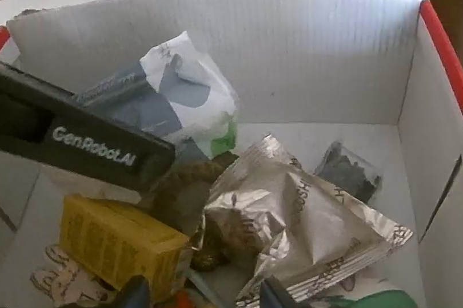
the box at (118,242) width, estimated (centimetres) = 4.0
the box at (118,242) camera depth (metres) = 0.198
